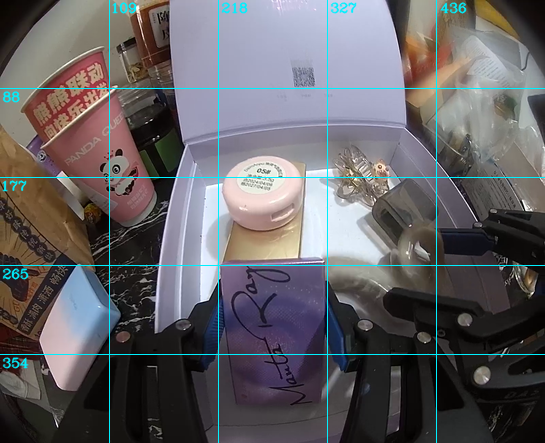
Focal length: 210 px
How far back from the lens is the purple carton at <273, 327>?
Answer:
9.3 centimeters.
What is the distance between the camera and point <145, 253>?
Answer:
17.4 centimeters.
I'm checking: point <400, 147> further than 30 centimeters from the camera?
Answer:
No.
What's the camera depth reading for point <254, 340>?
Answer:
9.3 centimeters.
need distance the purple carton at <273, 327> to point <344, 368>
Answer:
4.0 centimeters.
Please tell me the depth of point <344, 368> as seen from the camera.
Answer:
6.5 centimeters.
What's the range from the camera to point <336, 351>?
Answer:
7.7 centimeters.
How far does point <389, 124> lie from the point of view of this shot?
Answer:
16.8 centimeters.
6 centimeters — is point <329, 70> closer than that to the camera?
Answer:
No.
